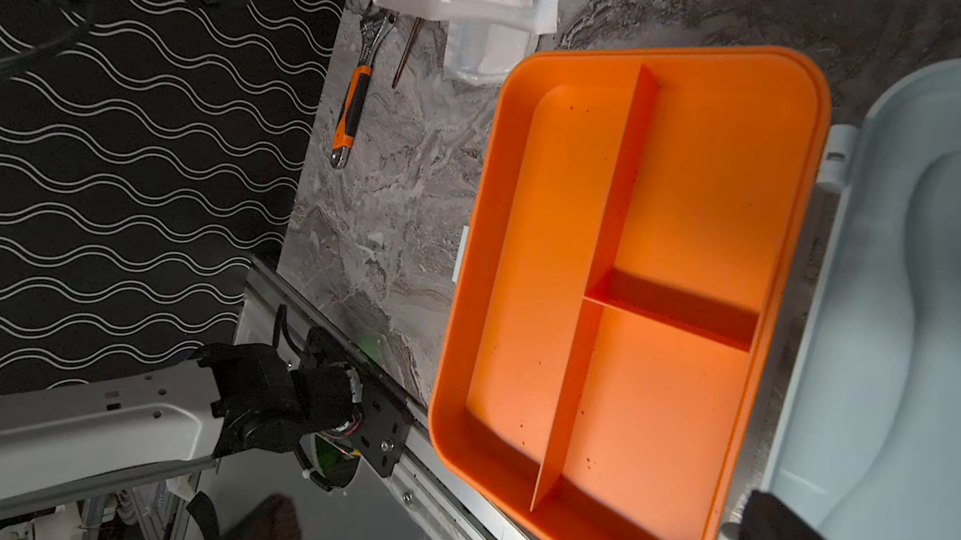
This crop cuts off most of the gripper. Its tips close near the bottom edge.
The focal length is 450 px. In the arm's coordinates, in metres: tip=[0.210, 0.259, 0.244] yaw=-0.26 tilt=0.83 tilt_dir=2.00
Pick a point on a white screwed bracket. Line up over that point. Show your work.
White screwed bracket: pixel (830, 179)
Spot straight below the gripper: (694, 426)
Gap right in the image ~ 0.057 m
Gap up in the image ~ 0.090 m
Image right, in the arm's axes = (cos(yaw), sin(yaw)) = (cos(-0.26), sin(-0.26)) = (0.966, -0.257)
Image up, in the arm's axes = (-sin(yaw), cos(yaw)) = (0.257, 0.966)
Move = gap right * image right + gap up * image up = 0.057 * (0.966, -0.257) + 0.090 * (0.257, 0.966) = (0.078, 0.072) m
New position = tip + move = (0.210, 0.259) + (0.078, 0.072) = (0.288, 0.331) m
Distance to move = sqrt(0.078**2 + 0.072**2) = 0.106 m
Lined up before moving (within 0.02 m)? 0.106 >= 0.02, so no
